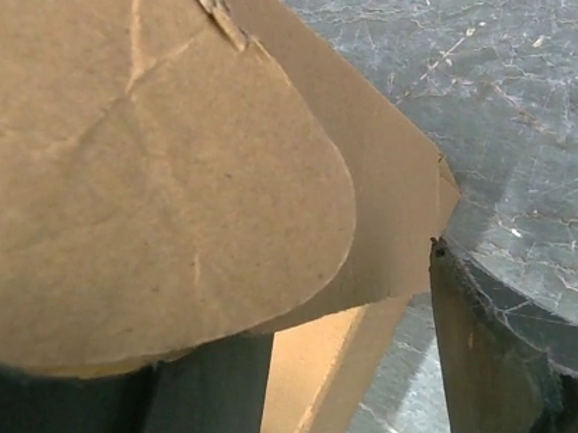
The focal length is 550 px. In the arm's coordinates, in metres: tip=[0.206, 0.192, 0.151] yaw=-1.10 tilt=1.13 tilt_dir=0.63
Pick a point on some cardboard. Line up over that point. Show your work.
Cardboard: pixel (155, 172)
Going straight down, the gripper lands at: (353, 249)
Gap right in the picture ≈ 0.009 m, after correcting for the viewing angle (in raw pixels, the point is left of the landing spot)
Gap up in the picture ≈ 0.000 m
Picture right, in the arm's axes = (cos(yaw), sin(yaw)) = (cos(-1.10), sin(-1.10)) = (0.454, -0.891)
Picture up, in the arm's axes = (-sin(yaw), cos(yaw)) = (0.891, 0.454)
Move = gap right * picture right + gap up * picture up = 0.009 * (0.454, -0.891) + 0.000 * (0.891, 0.454) = (0.004, -0.008) m
Target = tip + move = (0.206, 0.192) + (0.004, -0.008) = (0.210, 0.184) m
Length of the move = sqrt(0.004^2 + (-0.008)^2) = 0.009 m
Lined up to begin with (within 0.02 m)? 0.009 < 0.02, so yes
